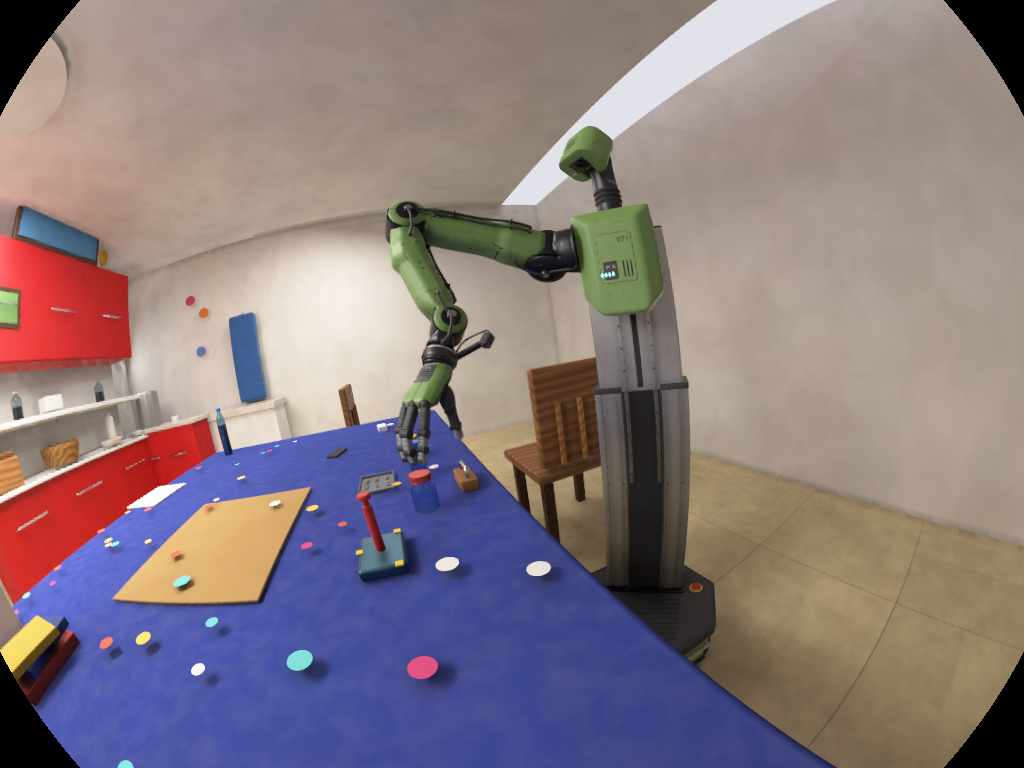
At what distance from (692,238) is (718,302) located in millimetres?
524

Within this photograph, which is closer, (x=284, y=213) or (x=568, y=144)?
(x=568, y=144)

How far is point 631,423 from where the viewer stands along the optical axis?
916 mm

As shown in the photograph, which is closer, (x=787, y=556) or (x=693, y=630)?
(x=693, y=630)

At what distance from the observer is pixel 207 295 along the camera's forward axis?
296.4 cm

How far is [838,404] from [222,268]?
5.796m

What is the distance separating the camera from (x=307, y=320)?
11.413 feet

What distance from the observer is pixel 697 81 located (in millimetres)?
1582

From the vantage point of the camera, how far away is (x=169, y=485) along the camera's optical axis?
1082 mm

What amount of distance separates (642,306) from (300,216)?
155.37 inches

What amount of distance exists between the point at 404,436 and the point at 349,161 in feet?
9.753

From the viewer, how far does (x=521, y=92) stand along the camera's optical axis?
1862mm

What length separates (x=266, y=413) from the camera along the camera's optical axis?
302.8cm

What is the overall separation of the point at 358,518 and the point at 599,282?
83.0cm

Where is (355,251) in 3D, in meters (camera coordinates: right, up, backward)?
(-1.834, 1.552, -3.599)

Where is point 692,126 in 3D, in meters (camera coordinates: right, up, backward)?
(1.321, 1.884, -1.816)

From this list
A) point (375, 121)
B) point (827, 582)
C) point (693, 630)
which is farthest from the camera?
point (375, 121)

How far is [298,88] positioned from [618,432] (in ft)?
8.225

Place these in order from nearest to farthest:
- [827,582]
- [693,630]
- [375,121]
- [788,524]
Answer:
[693,630] → [827,582] → [788,524] → [375,121]

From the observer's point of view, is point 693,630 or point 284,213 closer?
point 693,630

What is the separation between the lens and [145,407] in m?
2.237

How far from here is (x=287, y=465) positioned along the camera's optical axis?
1350mm

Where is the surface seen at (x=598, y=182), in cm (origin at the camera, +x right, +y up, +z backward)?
(20.1, 46.9, -70.1)
